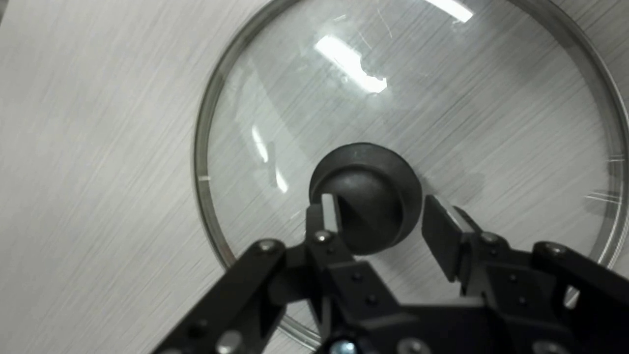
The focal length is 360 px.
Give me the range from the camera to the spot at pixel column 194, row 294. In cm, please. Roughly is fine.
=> About 31cm.
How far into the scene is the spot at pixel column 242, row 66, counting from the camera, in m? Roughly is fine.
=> About 0.24m.
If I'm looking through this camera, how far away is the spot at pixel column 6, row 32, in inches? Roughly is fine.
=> About 12in.
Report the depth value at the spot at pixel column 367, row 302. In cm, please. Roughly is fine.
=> About 9cm.
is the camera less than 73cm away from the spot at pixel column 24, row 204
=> Yes.
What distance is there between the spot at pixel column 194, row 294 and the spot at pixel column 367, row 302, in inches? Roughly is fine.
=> About 10in.
